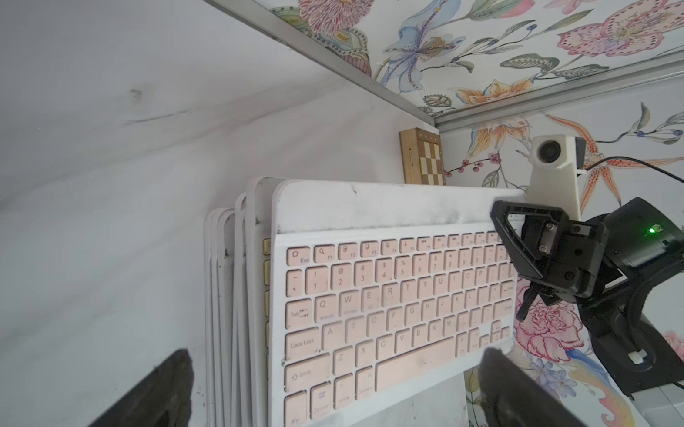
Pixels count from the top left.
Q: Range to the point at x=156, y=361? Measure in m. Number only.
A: 0.166
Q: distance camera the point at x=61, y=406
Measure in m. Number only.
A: 0.134
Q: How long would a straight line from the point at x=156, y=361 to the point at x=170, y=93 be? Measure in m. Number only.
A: 0.151
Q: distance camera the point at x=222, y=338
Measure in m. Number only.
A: 0.187
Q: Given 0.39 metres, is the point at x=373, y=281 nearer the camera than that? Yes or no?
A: Yes
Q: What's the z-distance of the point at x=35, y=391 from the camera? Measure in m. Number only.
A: 0.128
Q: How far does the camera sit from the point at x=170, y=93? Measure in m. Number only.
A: 0.183
